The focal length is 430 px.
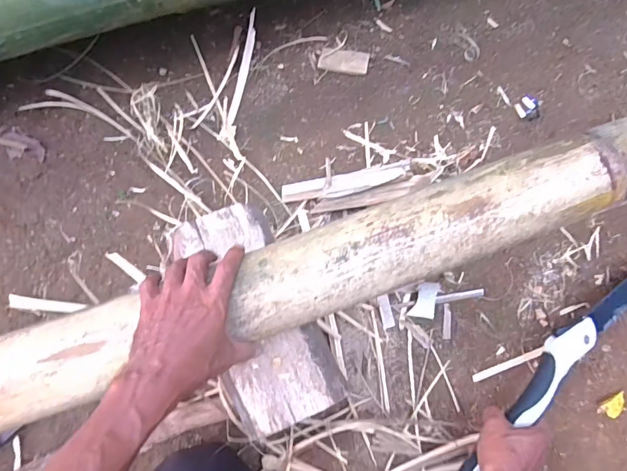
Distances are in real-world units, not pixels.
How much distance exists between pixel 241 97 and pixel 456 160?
0.369 meters

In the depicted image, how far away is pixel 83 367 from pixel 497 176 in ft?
1.482

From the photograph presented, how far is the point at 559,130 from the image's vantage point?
707mm

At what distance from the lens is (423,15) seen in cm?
75.8

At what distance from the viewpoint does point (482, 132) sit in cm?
71.0

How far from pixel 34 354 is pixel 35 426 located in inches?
11.16

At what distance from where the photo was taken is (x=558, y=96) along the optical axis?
2.373ft

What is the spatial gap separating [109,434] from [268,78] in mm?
601

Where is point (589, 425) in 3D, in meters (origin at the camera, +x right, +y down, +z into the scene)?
(0.383, 0.264, 0.599)

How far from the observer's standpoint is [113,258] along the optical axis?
651mm

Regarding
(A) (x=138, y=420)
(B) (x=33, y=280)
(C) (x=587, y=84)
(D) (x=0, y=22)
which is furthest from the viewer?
(C) (x=587, y=84)

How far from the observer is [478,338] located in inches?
24.92

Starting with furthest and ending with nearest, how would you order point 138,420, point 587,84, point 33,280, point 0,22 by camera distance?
point 587,84 → point 33,280 → point 0,22 → point 138,420

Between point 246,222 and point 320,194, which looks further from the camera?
point 320,194

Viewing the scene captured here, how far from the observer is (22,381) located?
40.0 cm

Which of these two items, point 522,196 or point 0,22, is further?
point 0,22

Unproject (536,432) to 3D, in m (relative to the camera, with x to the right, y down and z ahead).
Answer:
(0.253, 0.224, 0.489)

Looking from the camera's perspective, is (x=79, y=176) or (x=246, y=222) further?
(x=79, y=176)

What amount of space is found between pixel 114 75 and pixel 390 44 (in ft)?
1.550

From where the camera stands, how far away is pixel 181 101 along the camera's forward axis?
719mm

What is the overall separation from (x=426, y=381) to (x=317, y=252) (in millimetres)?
305

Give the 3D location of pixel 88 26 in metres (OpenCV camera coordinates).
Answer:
(-0.277, -0.258, 0.531)

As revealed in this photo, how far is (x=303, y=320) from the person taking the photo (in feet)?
1.427
